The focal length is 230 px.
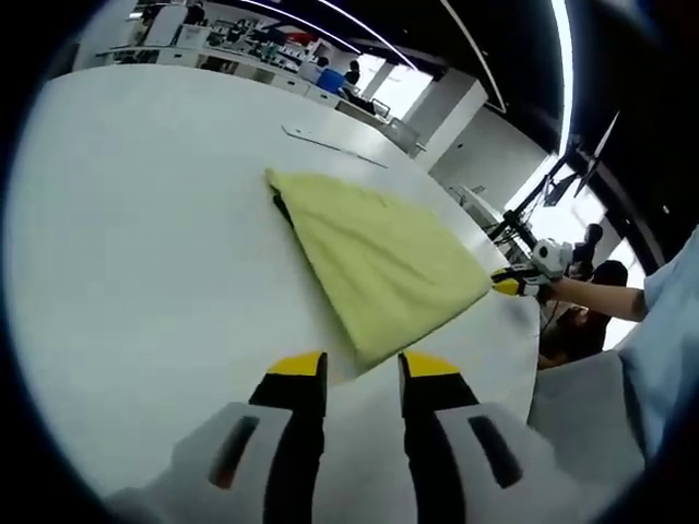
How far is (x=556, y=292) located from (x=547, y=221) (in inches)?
165.86

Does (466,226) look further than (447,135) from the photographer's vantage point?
No

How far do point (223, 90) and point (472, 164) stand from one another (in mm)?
5120

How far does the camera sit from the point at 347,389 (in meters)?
0.12

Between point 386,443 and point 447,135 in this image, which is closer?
point 386,443

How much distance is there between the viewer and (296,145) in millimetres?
340

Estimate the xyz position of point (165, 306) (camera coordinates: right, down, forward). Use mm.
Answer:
(-106, 27, 90)

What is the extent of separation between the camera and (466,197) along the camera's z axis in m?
2.19

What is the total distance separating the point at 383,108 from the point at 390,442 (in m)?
4.90

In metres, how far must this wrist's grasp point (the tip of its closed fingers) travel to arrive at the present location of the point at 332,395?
0.03

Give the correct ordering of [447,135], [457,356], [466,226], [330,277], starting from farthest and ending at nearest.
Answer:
[447,135]
[466,226]
[457,356]
[330,277]

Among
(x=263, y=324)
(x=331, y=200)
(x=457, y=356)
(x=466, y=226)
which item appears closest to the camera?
(x=263, y=324)

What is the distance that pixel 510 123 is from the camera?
3.62 metres

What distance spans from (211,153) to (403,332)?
271 mm

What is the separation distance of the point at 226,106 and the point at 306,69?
261.3 cm

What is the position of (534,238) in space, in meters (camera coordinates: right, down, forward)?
(0.734, -0.080, 0.765)

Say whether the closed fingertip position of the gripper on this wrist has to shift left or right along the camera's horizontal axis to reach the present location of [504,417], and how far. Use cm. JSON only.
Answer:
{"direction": "right", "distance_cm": 4.9}

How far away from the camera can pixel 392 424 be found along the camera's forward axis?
0.12 meters

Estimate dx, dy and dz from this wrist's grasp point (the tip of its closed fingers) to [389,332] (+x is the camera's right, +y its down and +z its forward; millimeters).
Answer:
(25, 7, 45)

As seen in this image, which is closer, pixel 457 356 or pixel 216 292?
pixel 216 292

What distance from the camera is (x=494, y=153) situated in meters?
4.01

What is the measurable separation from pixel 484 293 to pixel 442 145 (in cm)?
455.1

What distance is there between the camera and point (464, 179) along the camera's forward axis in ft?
14.82

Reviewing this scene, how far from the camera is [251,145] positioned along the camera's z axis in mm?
260

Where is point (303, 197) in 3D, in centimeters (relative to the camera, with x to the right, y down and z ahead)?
(-5.9, -6.2, 22.7)

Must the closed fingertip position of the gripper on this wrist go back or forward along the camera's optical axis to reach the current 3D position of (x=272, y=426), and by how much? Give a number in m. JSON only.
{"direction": "back", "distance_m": 0.070}

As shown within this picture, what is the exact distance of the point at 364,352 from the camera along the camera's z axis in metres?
0.14
